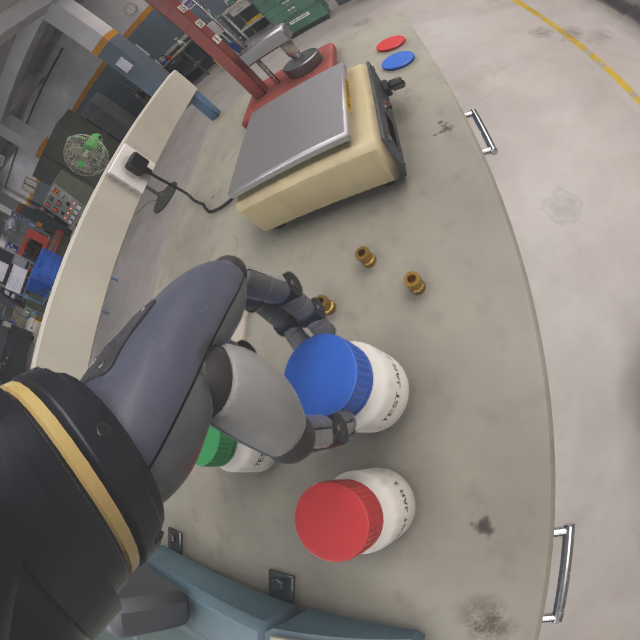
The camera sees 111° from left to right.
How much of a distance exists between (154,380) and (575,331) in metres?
1.158

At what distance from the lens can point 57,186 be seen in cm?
287.9

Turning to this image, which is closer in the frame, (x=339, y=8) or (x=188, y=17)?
(x=188, y=17)

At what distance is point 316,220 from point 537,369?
285mm

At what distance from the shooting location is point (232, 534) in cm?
29.3

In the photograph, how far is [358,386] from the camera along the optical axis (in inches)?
7.01

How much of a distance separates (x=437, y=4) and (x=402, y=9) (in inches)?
16.32

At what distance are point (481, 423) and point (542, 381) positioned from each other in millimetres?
54

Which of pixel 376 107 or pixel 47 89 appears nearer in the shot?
pixel 376 107

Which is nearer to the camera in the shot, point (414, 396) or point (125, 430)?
point (125, 430)

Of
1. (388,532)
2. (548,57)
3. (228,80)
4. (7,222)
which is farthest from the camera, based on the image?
(7,222)

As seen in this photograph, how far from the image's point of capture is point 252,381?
0.323ft

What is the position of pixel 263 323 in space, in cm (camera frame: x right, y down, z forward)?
(-6.4, 0.4, 36.8)

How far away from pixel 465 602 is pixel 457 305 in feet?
0.776

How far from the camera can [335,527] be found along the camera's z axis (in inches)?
6.59

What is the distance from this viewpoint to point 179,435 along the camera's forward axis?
73 millimetres

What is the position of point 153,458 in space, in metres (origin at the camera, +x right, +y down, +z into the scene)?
(-0.039, 0.032, 0.066)

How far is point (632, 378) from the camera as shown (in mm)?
681

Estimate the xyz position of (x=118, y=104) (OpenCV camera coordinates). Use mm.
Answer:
(-5225, -5588, 6130)

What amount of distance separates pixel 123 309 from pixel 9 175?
1146.5 cm

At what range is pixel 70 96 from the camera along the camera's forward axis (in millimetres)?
5471

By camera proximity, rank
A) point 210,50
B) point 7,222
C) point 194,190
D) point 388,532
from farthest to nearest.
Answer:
1. point 7,222
2. point 194,190
3. point 210,50
4. point 388,532

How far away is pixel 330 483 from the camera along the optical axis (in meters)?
0.180
